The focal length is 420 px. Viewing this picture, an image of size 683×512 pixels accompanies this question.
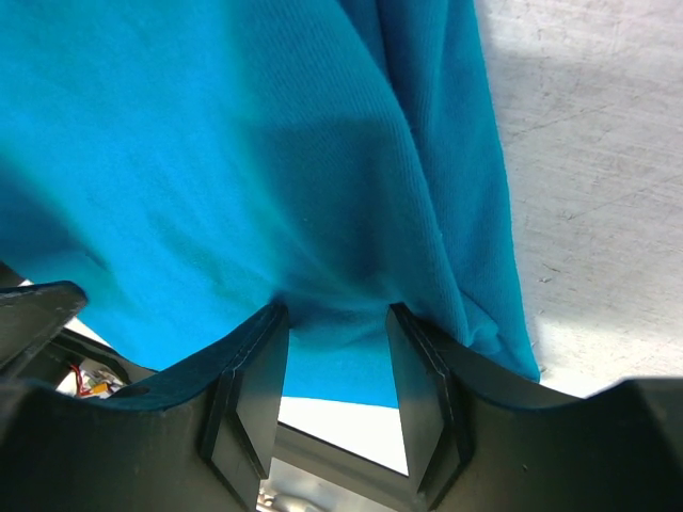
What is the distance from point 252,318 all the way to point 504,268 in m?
0.072

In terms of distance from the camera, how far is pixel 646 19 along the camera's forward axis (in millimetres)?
68

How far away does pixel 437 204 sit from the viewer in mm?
102

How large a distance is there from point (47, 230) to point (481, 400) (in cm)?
21.4

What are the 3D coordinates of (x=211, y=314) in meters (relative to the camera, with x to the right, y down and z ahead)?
(-0.057, 0.027, 0.189)

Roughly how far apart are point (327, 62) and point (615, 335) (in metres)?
0.114

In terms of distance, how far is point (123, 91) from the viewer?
0.120 metres

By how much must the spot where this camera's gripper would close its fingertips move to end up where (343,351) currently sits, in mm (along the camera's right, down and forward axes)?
(4, 19, 13)

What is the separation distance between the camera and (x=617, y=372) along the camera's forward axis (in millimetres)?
138

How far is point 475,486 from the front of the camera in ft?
0.207

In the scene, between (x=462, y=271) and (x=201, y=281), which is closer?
(x=462, y=271)

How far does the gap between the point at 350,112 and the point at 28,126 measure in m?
0.129

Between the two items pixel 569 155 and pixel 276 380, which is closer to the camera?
pixel 569 155

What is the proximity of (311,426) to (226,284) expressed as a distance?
20.5cm

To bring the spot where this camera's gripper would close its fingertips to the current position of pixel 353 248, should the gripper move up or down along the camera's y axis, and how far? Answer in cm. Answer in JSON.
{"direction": "up", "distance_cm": 2.1}

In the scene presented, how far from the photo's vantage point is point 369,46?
3.27 inches

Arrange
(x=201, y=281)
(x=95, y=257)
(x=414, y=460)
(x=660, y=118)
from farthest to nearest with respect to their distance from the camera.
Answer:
1. (x=95, y=257)
2. (x=201, y=281)
3. (x=414, y=460)
4. (x=660, y=118)

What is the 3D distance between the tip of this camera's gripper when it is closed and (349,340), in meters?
0.016

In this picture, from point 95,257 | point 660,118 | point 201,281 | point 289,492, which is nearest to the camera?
point 660,118

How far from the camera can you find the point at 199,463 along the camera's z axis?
6.1cm

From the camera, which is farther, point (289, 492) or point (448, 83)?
point (289, 492)

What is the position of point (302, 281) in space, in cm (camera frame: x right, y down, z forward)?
(-1.2, 0.9, 13.8)

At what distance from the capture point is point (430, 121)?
89 millimetres

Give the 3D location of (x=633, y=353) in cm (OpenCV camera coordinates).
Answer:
(9.1, 3.1, 12.8)

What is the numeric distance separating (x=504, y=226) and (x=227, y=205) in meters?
0.081

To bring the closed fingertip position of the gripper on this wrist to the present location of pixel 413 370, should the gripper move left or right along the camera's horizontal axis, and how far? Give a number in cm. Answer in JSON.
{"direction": "right", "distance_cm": 2.2}

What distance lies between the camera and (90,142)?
0.467ft
